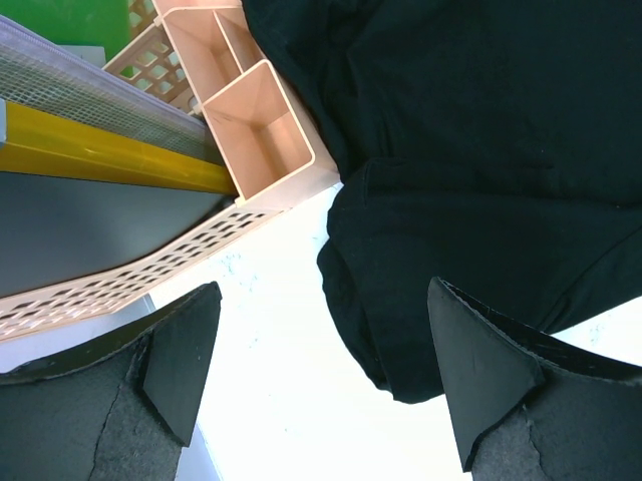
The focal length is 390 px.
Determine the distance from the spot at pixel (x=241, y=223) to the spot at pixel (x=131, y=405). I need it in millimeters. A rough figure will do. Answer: about 266 mm
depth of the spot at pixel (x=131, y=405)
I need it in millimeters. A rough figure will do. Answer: about 82 mm
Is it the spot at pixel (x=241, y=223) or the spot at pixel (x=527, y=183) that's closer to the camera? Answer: the spot at pixel (x=527, y=183)
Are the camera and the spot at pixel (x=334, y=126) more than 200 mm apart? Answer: yes
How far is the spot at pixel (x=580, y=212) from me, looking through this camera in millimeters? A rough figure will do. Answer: about 279 mm
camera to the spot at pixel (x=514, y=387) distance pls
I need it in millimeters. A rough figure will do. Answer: about 81 mm
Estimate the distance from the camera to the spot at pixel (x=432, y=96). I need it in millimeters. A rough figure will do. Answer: about 320 mm
